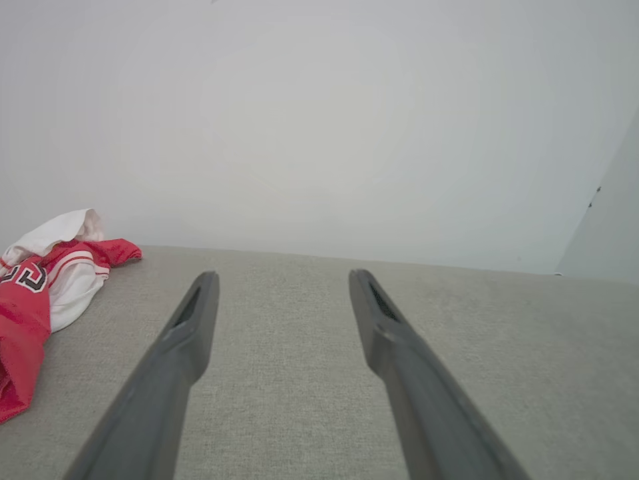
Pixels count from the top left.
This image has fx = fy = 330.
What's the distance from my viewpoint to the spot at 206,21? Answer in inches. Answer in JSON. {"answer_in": 16.6}
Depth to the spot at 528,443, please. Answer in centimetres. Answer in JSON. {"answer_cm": 23.7}
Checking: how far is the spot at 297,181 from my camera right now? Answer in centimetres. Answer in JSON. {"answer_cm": 52.5}
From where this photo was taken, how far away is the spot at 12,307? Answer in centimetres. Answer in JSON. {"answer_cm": 21.1}
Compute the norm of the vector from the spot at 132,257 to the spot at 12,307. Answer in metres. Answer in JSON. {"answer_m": 0.158}
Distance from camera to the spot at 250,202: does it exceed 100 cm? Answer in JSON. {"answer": false}
